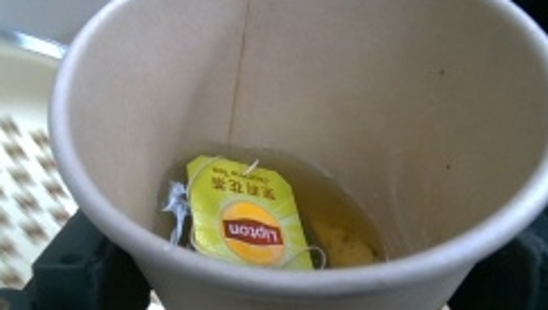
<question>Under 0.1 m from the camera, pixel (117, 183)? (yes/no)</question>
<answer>Yes</answer>
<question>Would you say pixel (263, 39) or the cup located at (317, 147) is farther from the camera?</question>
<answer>cup located at (317, 147)</answer>
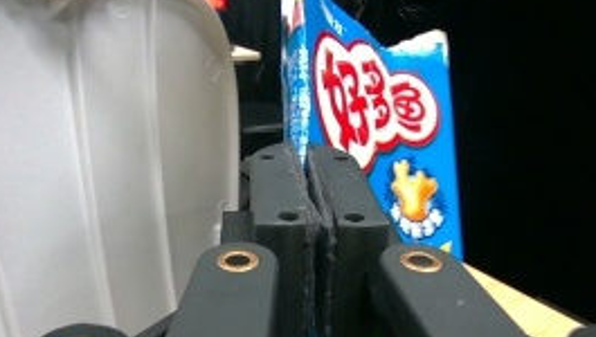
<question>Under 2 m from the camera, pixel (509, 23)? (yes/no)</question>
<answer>Yes</answer>
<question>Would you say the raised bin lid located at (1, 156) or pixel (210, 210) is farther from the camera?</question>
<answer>pixel (210, 210)</answer>
